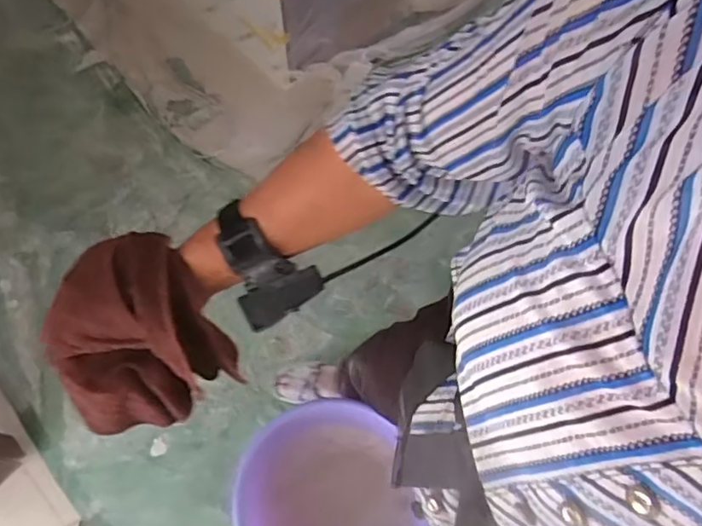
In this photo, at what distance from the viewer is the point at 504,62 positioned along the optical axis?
0.284 meters

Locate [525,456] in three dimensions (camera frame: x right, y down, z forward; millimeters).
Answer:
(78, 87, 265)

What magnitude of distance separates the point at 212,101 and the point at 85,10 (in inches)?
21.07

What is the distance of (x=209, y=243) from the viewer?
0.458 m

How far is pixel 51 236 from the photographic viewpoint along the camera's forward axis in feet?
4.840

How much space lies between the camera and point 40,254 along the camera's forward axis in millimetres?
1442

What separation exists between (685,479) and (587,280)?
7.6 centimetres

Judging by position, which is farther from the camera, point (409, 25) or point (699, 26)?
point (409, 25)

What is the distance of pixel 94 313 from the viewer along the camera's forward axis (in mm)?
469

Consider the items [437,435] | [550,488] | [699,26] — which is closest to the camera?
[699,26]

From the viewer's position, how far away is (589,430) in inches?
9.08

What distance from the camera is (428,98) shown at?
1.175ft

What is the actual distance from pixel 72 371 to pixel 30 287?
1.068m

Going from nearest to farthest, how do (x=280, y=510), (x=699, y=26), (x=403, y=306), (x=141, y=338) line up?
(x=699, y=26), (x=141, y=338), (x=280, y=510), (x=403, y=306)

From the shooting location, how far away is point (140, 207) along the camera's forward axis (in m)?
1.514

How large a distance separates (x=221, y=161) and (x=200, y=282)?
1148 millimetres

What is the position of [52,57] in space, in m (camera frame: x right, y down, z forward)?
(-0.884, -0.609, 1.765)

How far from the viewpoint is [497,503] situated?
28.7cm

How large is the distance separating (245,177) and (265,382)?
54.2 centimetres

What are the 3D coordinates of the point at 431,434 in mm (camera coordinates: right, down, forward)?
(50, 107, 368)

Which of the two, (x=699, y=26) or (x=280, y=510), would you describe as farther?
(x=280, y=510)

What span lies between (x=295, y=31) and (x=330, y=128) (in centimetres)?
132.7

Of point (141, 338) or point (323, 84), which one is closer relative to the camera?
point (141, 338)
